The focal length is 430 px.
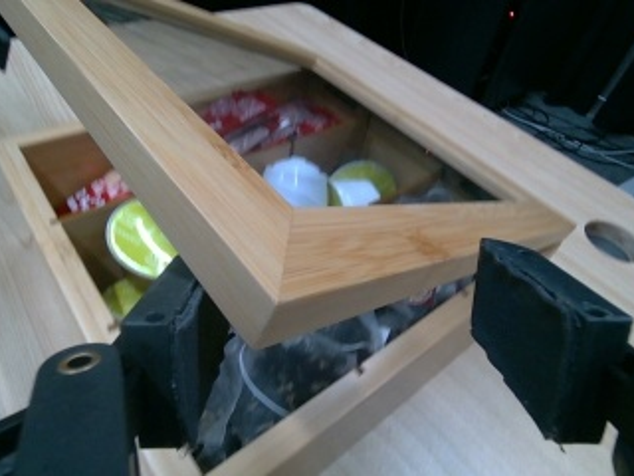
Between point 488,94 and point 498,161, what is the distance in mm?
1434

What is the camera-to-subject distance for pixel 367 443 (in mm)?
222

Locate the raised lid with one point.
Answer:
(312, 246)

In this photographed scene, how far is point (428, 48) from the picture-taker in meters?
1.613

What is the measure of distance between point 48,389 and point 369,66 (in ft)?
1.782

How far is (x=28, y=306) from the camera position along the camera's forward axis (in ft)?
0.809

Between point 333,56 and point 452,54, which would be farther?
point 452,54

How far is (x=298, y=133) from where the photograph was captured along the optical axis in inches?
11.60

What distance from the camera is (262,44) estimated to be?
0.321 metres

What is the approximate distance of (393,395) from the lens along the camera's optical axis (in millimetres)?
203

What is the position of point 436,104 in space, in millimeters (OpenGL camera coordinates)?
(137, 153, -492)

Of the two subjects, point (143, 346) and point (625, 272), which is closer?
point (143, 346)

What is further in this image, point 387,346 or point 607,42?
point 607,42

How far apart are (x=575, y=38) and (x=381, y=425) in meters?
2.175

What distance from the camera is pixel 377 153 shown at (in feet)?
1.013

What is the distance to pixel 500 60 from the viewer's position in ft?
5.199

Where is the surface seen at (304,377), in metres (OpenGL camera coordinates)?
(-0.005, -0.055, -0.170)

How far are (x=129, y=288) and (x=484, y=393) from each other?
206 mm
